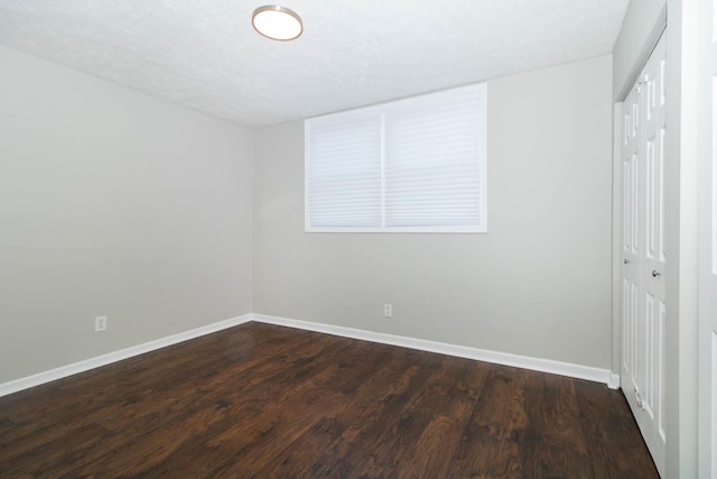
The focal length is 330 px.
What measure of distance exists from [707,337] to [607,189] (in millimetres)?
1792

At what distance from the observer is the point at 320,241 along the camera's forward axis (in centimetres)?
398

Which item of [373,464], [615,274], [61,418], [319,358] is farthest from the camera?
[319,358]

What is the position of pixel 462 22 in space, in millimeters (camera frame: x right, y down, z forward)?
(685, -1428, 2191)

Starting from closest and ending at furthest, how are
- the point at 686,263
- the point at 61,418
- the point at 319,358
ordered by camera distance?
the point at 686,263 → the point at 61,418 → the point at 319,358

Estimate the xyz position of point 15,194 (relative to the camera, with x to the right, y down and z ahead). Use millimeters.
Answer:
(-2562, -334, 2475)

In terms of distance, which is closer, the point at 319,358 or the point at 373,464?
the point at 373,464

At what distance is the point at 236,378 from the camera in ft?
8.86

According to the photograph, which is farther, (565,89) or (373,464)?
(565,89)

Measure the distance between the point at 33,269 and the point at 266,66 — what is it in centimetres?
243

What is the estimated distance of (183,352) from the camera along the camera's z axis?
129 inches

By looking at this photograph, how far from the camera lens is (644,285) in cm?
187

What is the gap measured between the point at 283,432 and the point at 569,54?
336 centimetres

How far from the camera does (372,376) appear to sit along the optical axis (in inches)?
108

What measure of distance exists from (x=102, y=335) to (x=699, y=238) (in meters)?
4.05

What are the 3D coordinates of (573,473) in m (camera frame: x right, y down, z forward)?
(1.05, 1.15, 1.62)

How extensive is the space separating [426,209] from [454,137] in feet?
2.39

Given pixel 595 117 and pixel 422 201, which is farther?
pixel 422 201

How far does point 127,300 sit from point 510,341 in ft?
11.7

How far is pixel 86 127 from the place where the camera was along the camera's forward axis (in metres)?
2.87

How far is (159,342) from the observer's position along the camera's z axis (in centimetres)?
342

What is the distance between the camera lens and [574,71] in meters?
2.68

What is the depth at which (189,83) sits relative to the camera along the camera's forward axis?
3062 mm
